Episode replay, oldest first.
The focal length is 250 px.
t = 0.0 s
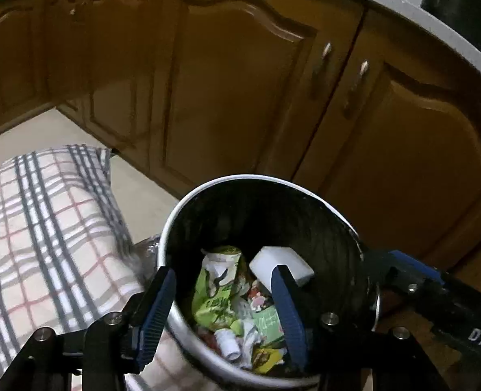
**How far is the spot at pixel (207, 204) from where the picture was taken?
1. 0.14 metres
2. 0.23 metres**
2

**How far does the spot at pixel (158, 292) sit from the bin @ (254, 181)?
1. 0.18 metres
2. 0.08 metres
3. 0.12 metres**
1

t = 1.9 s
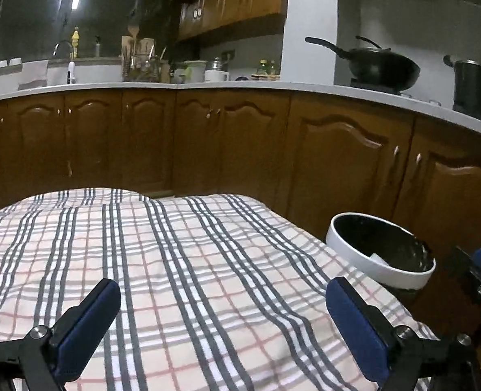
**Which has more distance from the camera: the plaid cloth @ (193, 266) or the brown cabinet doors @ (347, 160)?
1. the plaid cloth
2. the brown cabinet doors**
2

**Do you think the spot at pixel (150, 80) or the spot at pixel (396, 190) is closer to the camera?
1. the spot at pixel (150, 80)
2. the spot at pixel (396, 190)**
2

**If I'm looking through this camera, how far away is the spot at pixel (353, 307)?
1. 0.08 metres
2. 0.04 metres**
1

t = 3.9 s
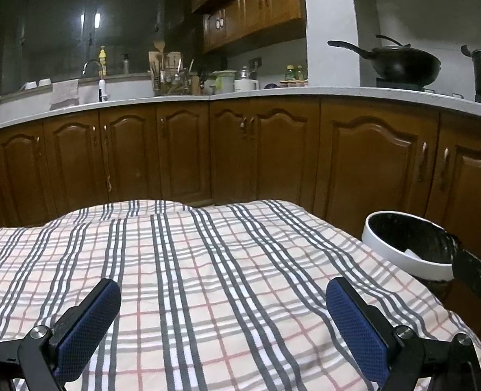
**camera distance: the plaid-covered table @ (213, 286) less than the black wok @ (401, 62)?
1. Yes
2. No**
1

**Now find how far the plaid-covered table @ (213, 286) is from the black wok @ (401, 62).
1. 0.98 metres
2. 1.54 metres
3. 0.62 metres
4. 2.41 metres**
1

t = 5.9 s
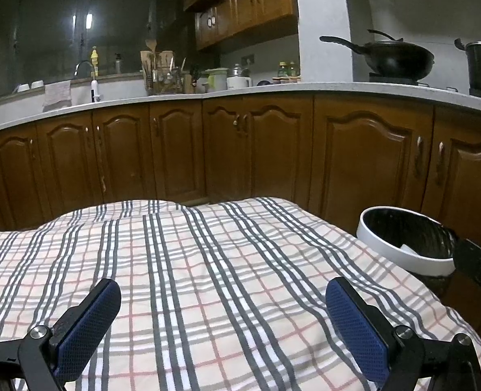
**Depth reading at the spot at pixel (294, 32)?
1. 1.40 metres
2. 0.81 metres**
1

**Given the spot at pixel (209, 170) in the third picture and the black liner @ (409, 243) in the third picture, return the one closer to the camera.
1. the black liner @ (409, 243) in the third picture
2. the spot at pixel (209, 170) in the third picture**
1

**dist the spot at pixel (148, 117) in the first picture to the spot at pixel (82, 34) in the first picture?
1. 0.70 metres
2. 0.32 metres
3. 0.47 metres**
3

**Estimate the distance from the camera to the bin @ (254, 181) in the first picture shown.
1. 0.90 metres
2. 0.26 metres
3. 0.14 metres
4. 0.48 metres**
2

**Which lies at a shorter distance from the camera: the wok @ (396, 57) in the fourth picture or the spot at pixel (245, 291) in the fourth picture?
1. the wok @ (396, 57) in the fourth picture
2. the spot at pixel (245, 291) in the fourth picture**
2

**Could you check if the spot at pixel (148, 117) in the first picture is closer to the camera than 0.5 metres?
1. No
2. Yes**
1

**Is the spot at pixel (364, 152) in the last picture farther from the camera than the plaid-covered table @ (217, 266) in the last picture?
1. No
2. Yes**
2

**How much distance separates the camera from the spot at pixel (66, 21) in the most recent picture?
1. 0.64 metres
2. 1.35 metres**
2

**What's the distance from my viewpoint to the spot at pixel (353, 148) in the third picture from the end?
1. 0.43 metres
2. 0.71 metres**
2

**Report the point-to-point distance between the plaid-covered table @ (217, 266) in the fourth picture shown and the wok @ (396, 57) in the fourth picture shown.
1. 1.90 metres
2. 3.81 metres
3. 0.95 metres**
3

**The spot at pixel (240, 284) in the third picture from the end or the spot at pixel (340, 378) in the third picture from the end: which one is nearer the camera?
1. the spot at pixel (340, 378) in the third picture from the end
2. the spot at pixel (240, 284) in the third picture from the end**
1

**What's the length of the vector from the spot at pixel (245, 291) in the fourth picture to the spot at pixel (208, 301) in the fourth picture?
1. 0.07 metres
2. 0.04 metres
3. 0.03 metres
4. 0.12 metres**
2

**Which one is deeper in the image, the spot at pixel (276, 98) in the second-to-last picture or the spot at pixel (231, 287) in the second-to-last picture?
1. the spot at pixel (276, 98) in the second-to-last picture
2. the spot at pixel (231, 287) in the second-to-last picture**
1

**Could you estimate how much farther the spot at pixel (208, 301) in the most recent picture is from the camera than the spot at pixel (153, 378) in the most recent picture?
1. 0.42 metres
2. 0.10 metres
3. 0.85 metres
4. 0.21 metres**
2

